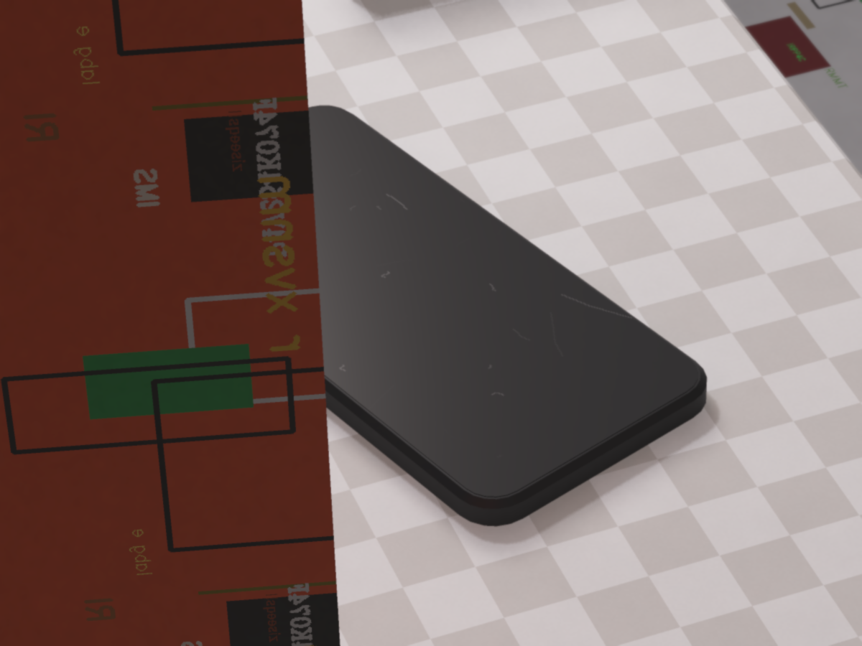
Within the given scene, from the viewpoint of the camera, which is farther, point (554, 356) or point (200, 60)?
point (554, 356)

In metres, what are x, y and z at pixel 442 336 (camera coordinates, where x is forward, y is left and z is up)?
(0.776, -0.003, -0.003)

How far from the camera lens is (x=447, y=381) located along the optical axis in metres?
0.764

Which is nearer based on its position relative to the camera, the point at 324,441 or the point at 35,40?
the point at 35,40

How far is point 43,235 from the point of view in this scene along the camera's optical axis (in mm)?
412

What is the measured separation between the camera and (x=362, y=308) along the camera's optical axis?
0.784m

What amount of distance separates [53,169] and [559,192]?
430 mm

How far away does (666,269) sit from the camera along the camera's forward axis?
0.805 metres

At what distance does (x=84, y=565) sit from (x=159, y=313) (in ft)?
0.142

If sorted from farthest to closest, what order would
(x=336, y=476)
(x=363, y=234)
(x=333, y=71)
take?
1. (x=333, y=71)
2. (x=363, y=234)
3. (x=336, y=476)

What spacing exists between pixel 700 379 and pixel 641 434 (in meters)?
0.021

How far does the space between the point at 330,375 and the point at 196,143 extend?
1.191 ft

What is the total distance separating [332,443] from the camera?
0.761 meters

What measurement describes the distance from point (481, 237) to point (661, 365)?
61 millimetres

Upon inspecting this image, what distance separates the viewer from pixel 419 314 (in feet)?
2.565

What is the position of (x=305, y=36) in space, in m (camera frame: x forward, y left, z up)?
(0.881, 0.032, 0.073)

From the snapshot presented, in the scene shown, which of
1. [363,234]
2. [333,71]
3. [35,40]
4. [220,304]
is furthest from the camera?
[333,71]

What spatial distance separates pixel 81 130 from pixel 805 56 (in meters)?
2.022

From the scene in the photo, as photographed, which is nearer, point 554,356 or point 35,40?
point 35,40

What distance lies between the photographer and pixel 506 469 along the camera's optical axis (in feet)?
2.432

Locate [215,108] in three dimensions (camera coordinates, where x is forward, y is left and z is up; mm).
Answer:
(402, 25, 25)

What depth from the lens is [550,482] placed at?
29.13 inches

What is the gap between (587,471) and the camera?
746 millimetres
